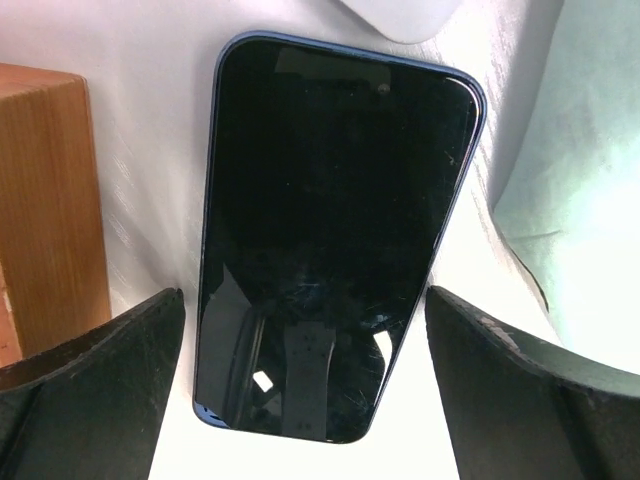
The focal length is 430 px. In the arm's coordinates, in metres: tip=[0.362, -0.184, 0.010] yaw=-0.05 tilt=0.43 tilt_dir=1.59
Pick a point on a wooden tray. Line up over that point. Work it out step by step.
Wooden tray: pixel (8, 200)
Going straight down, the gripper lands at: (302, 295)
Gap right in the image ≈ -0.062 m
Gap up in the image ≈ 0.049 m
Image right, in the arm's axes = (cos(yaw), sin(yaw)) = (cos(-0.05), sin(-0.05)) = (0.999, -0.050)
Image up, in the arm's axes = (-sin(yaw), cos(yaw)) = (0.050, 0.999)
Move = gap right × image right + gap up × image up = -0.062 × (0.999, -0.050) + 0.049 × (0.050, 0.999) = (-0.059, 0.052) m
Goal = tip + move = (0.362, -0.184) + (-0.059, 0.052) = (0.303, -0.132) m
Distance to move = √((-0.059)² + 0.052²) = 0.079 m
Lined up before moving (within 0.02 m)? 0.079 ≥ 0.02, so no
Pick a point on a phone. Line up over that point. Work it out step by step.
Phone: pixel (333, 240)
Going straight down, the gripper lands at: (302, 295)
Gap right in the image ≈ 0.010 m
Gap up in the image ≈ 0.025 m
Image right, in the arm's axes = (cos(yaw), sin(yaw)) = (cos(-0.05), sin(-0.05)) = (0.999, -0.050)
Image up, in the arm's axes = (-sin(yaw), cos(yaw)) = (0.050, 0.999)
Move = gap right × image right + gap up × image up = 0.010 × (0.999, -0.050) + 0.025 × (0.050, 0.999) = (0.011, 0.024) m
Goal = tip + move = (0.362, -0.184) + (0.011, 0.024) = (0.373, -0.160) m
Distance to move = √(0.011² + 0.024²) = 0.026 m
Lined up before moving (within 0.02 m)? 0.026 ≥ 0.02, so no
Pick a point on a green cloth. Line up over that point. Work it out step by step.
Green cloth: pixel (618, 180)
Going straight down, the gripper lands at: (302, 295)
Gap right in the image ≈ 0.078 m
Gap up in the image ≈ 0.049 m
Image right, in the arm's axes = (cos(yaw), sin(yaw)) = (cos(-0.05), sin(-0.05)) = (0.999, -0.050)
Image up, in the arm's axes = (-sin(yaw), cos(yaw)) = (0.050, 0.999)
Move = gap right × image right + gap up × image up = 0.078 × (0.999, -0.050) + 0.049 × (0.050, 0.999) = (0.080, 0.045) m
Goal = tip + move = (0.362, -0.184) + (0.080, 0.045) = (0.442, -0.139) m
Distance to move = √(0.080² + 0.045²) = 0.092 m
Lined up before moving (within 0.02 m)? 0.092 ≥ 0.02, so no
